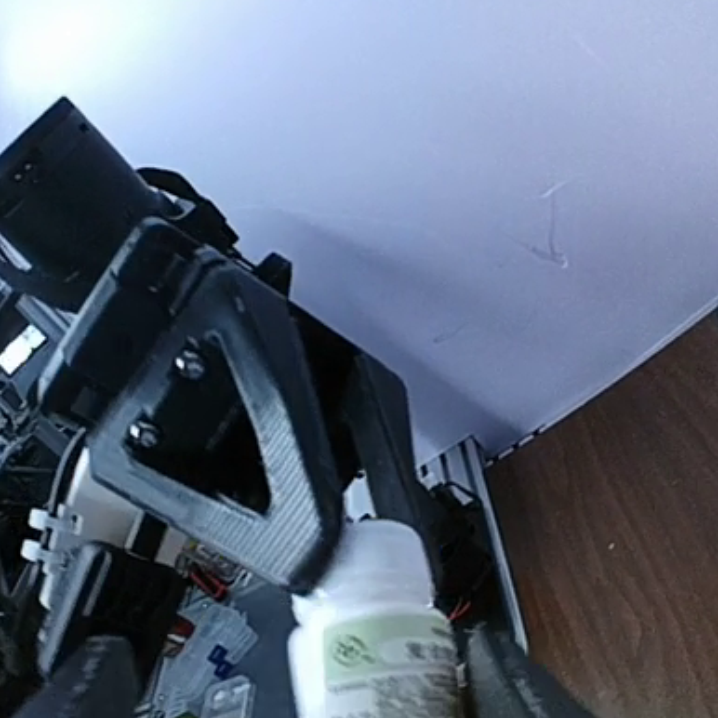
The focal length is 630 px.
fingers -> the white bottle located at column 372, row 651: lateral, vertical, depth in cm? A rough figure will do.
-> right: 1cm, then up: 1cm, then back: 0cm
